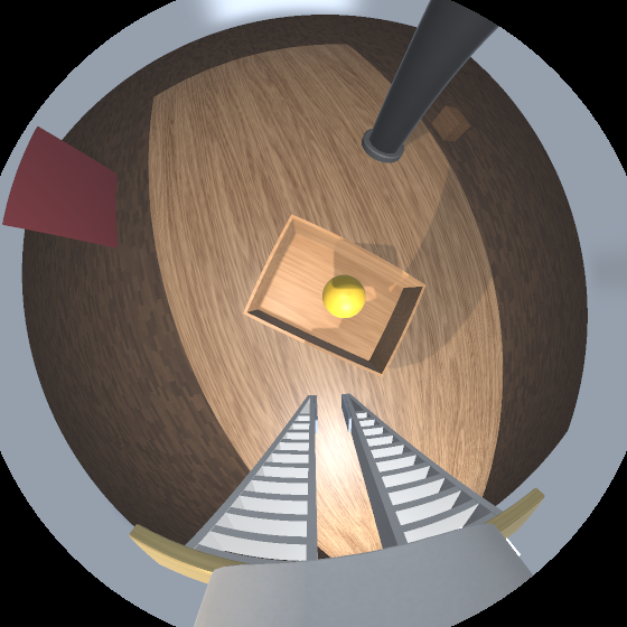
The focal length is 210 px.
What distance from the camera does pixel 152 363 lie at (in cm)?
119.8

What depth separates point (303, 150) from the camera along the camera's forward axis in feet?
1.098

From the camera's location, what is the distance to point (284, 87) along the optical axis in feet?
1.027

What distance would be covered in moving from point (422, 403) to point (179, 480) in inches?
88.46

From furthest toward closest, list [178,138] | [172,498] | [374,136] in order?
[172,498] > [178,138] > [374,136]

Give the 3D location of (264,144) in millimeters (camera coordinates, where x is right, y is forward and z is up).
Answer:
(-99, 330, 342)

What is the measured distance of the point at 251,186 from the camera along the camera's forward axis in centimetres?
33.8

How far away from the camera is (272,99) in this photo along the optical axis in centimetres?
31.6

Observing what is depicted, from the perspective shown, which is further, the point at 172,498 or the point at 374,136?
the point at 172,498

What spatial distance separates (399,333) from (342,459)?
0.310 meters

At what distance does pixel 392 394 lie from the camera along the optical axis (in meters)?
0.380

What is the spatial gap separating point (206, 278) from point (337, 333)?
254 mm

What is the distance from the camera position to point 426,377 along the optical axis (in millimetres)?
381

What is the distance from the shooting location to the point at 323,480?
39.4 centimetres

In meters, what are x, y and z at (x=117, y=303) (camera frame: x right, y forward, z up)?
(-1.517, 1.149, 0.073)

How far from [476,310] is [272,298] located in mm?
429
